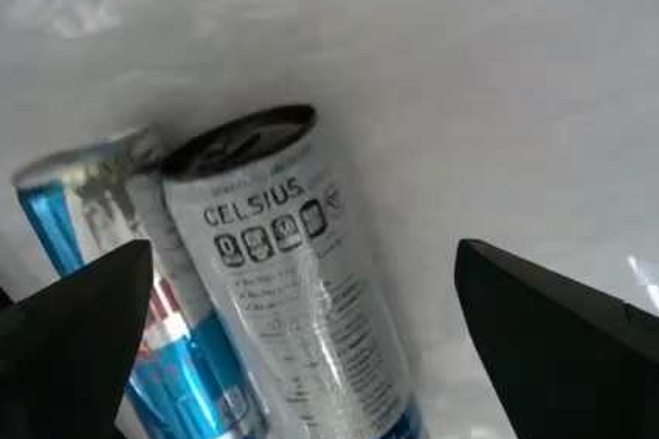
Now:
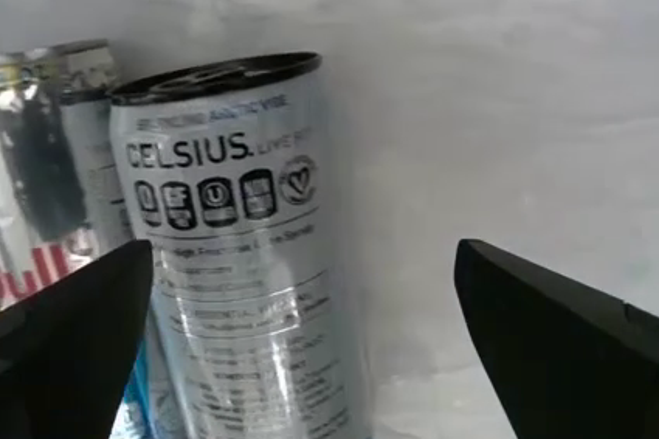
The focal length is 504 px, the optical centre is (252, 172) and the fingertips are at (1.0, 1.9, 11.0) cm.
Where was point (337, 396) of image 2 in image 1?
[379, 370]
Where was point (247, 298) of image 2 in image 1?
[293, 310]
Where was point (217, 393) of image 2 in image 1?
[284, 382]
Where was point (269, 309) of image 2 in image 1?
[313, 313]
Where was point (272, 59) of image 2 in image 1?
[276, 115]
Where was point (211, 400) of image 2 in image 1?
[281, 389]
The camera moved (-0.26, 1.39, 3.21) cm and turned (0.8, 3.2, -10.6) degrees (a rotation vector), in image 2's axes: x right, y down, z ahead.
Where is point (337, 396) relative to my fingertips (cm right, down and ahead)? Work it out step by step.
Match in image 1: (379, 370)
Lens distortion: small
With the camera's turn undone = (379, 370) rotated by (-0.8, -3.2, 10.6) degrees = (311, 393)
Parallax in x = 311 - 337 = -26 px
Pixels from centre = 311 - 252 = 59 px
Depth = (focal length * move right - pixels from centre * move ahead) / parallax = (504 * (-0.26) - 59 * 3.21) / (-26) = (-131.04 - 189.39) / (-26) = -320.43 / (-26) = 12.3 cm
Right of the camera = (x - centre x) * depth / focal length = (337 - 252) * 12.3 / 504 = 2.1 cm
Down from the camera = (y - centre y) * depth / focal length = (396 - 172) * 12.3 / 504 = 5.5 cm
Offset = (right, down, depth) - fingertips = (2.1, 5.5, 12.3) - (1.0, 1.9, 11.0) = (1.1, 3.6, 1.3) cm
Between the fingers? no
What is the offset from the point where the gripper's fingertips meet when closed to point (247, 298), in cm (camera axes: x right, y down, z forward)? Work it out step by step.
Match in image 1: (293, 310)
Lens distortion: small
With the camera's turn undone = (293, 310) rotated by (-0.8, -3.2, 10.6) degrees = (238, 320)
Parallax in y = 320 - 298 = 22 px
Pixels from centre = 320 - 172 = 148 px
Depth = (focal length * move down - pixels from centre * move ahead) / parallax = (504 * 1.39 - 148 * 3.21) / 22 = (700.56 - 475.08) / 22 = 225.48 / 22 = 10.2 cm
Right of the camera = (x - centre x) * depth / focal length = (247 - 252) * 10.2 / 504 = -0.1 cm
Down from the camera = (y - centre y) * depth / focal length = (298 - 172) * 10.2 / 504 = 2.5 cm
Offset = (right, down, depth) - fingertips = (-0.1, 2.5, 10.2) - (1.0, 1.9, 11.0) = (-1.1, 0.6, -0.8) cm
Between the fingers? yes
